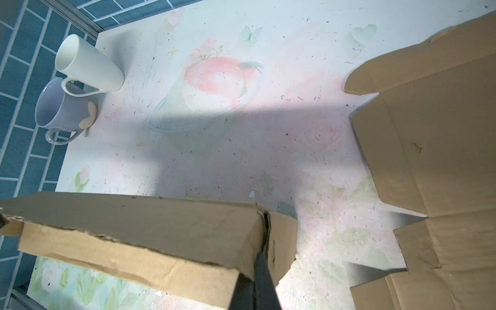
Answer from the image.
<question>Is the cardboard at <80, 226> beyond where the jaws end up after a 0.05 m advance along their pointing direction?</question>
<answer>no</answer>
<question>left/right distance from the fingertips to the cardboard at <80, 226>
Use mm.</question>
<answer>112 left</answer>
